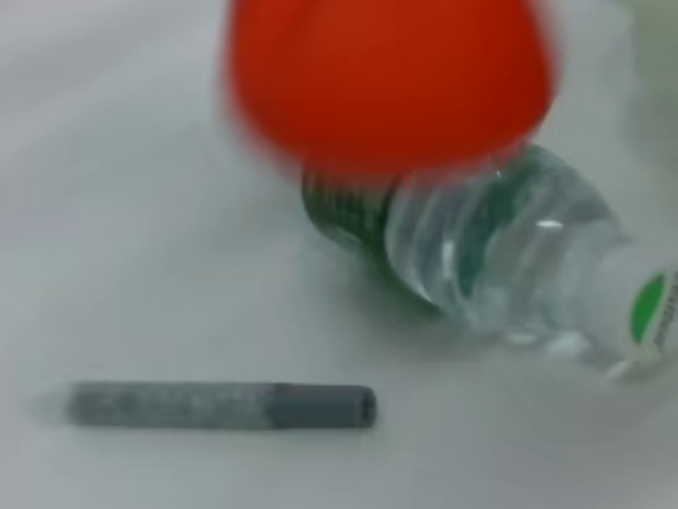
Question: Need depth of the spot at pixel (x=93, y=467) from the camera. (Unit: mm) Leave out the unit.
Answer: 478

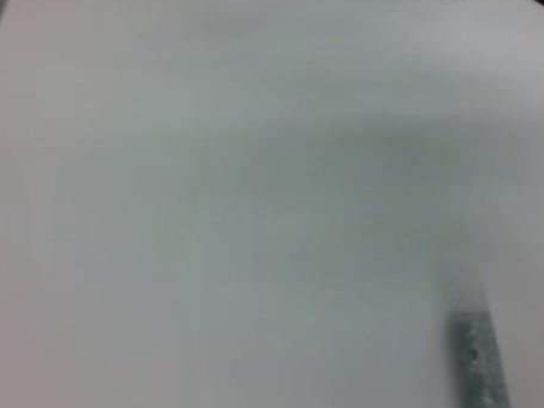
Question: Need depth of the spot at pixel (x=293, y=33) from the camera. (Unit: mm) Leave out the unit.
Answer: 327

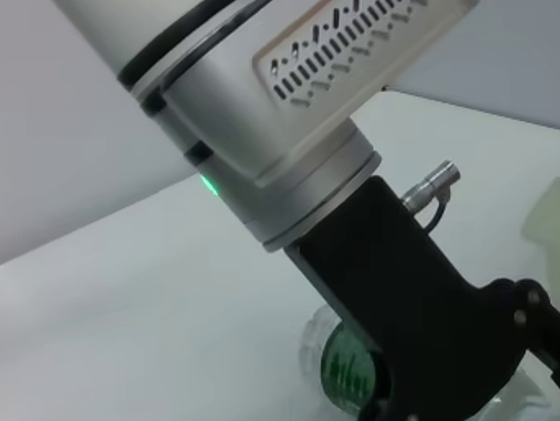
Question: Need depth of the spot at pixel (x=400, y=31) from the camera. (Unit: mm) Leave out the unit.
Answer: 318

